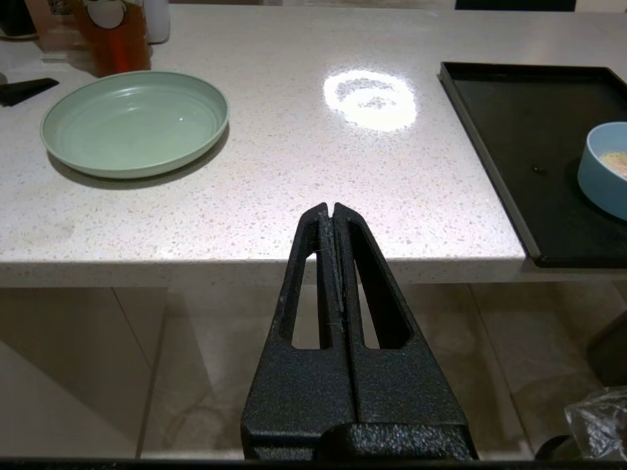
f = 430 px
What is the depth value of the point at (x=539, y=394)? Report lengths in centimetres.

Around 119.6 cm.

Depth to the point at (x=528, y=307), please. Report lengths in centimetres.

140.2 cm from the camera.

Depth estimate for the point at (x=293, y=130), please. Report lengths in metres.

That's 0.508 m.

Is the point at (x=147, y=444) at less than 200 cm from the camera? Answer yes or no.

yes

